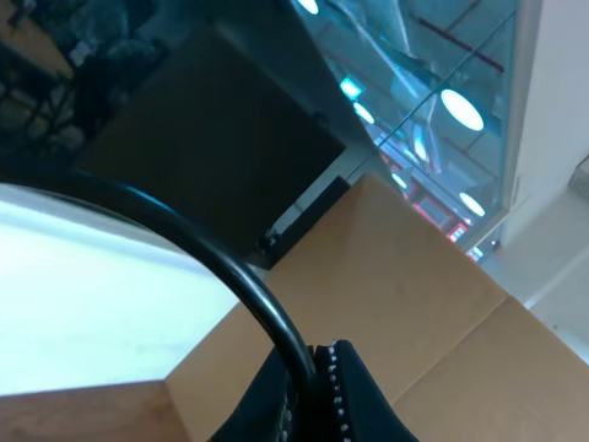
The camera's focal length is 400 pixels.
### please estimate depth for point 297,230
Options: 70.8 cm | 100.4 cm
100.4 cm

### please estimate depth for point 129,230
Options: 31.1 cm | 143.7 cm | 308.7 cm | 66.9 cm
66.9 cm

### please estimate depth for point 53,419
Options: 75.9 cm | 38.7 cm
75.9 cm

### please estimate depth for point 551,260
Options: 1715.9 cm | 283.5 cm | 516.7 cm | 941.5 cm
283.5 cm

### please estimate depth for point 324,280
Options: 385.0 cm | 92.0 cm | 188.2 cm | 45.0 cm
92.0 cm

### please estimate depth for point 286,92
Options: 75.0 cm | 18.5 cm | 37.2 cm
75.0 cm

